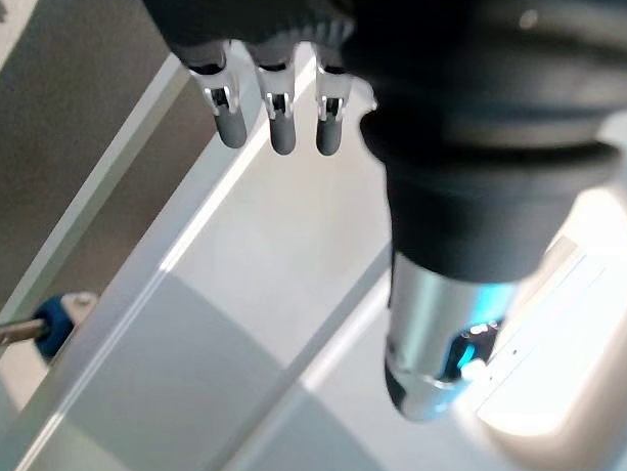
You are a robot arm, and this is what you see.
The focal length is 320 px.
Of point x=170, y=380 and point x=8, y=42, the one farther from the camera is point x=8, y=42.
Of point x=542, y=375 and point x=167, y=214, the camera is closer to point x=542, y=375.
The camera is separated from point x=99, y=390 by 22.9 cm.
